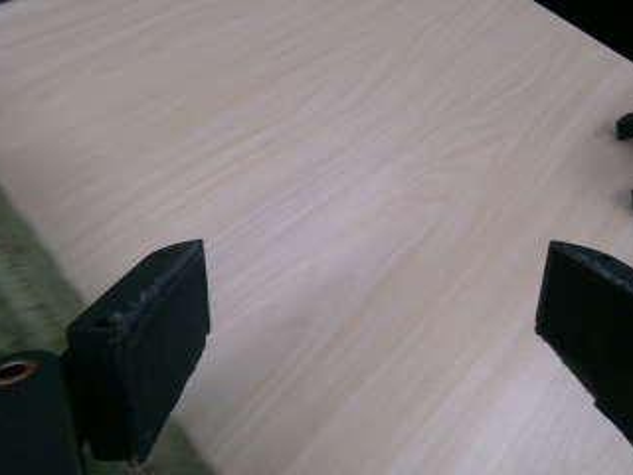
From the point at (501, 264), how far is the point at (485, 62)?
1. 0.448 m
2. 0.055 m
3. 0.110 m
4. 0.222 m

4.

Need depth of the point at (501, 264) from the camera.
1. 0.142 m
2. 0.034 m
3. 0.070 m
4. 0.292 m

4.

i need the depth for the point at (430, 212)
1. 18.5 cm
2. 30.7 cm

2.

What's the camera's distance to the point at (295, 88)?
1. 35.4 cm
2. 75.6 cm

1.

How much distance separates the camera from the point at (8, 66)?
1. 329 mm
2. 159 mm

1.

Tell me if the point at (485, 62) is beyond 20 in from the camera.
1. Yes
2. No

2.

